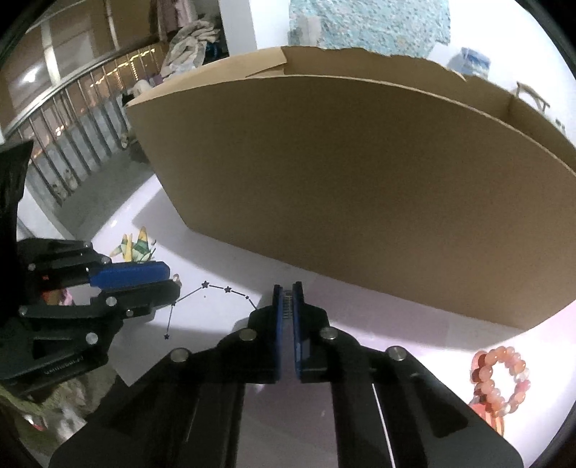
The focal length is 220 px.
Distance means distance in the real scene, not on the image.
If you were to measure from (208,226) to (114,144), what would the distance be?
2506 millimetres

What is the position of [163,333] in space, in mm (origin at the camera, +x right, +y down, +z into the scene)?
(-81, 64, 122)

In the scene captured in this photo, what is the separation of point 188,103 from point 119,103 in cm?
253.7

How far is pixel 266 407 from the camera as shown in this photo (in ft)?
0.30

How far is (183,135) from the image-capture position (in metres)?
0.08

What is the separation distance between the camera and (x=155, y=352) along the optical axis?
0.11m

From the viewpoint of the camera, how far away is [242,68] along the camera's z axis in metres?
0.16

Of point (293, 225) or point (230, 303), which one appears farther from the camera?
point (230, 303)

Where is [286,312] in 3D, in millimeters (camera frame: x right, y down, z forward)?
(1, 42, 120)

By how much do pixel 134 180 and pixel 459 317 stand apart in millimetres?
1661

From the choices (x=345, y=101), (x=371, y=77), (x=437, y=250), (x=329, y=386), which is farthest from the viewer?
(x=371, y=77)

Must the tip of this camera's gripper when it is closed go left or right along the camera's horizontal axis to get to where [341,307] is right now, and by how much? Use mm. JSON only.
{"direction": "right", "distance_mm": 32}

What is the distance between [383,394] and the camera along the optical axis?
0.186 feet

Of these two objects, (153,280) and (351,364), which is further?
(153,280)

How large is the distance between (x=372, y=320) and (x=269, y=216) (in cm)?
8.2

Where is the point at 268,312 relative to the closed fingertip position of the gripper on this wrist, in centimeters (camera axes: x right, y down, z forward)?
(-0.9, -0.3, -3.4)

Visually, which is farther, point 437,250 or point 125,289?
point 125,289

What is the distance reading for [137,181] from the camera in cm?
120.2

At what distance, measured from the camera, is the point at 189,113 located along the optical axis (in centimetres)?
7.2

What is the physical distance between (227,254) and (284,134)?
10.9 cm

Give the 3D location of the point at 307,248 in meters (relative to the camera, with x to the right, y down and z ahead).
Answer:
(0.012, 0.006, 0.117)

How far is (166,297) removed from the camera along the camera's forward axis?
0.12 m

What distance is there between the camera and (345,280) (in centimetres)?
12.9

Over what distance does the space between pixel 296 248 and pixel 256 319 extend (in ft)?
0.15

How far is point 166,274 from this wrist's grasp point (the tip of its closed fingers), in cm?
8.7

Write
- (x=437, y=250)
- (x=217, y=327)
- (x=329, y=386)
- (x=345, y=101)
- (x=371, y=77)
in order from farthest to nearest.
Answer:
(x=371, y=77), (x=217, y=327), (x=329, y=386), (x=437, y=250), (x=345, y=101)

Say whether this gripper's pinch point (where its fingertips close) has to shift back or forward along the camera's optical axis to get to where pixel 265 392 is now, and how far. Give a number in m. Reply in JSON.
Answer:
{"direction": "back", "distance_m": 0.032}
